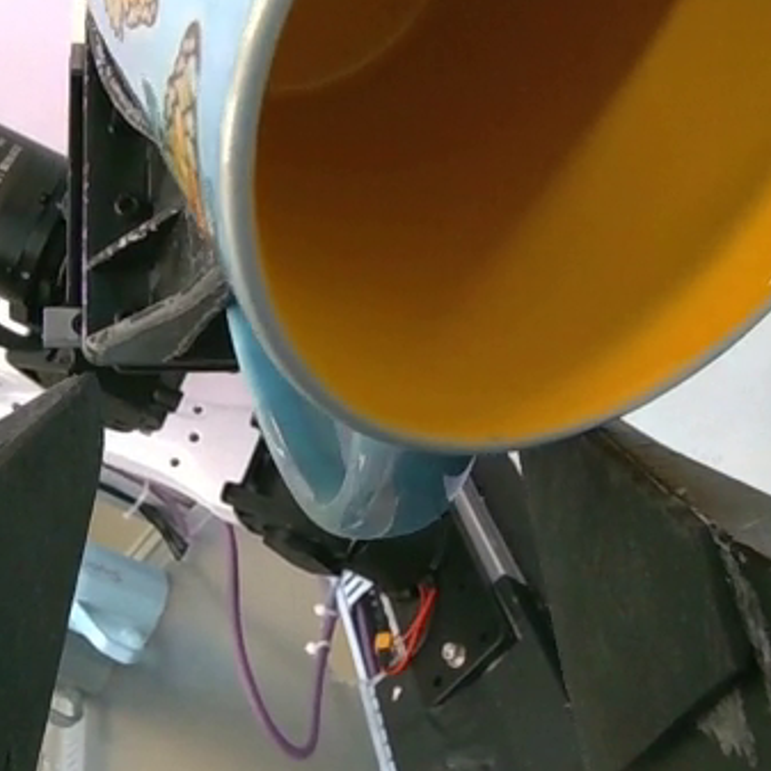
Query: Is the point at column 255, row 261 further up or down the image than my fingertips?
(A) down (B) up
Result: (B)
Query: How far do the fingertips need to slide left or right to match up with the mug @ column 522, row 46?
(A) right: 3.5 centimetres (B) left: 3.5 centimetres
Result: (A)
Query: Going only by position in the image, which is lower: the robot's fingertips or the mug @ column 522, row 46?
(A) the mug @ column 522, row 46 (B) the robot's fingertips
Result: (B)
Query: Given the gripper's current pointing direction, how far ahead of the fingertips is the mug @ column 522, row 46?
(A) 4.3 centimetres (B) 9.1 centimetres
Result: (A)
